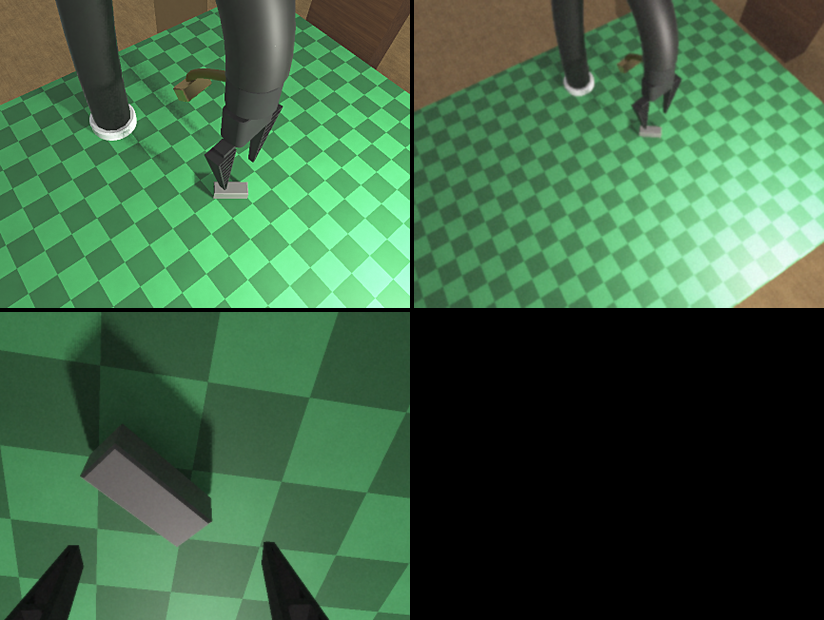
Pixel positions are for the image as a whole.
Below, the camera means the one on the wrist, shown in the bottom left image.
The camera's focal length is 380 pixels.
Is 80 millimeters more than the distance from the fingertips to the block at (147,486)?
Yes
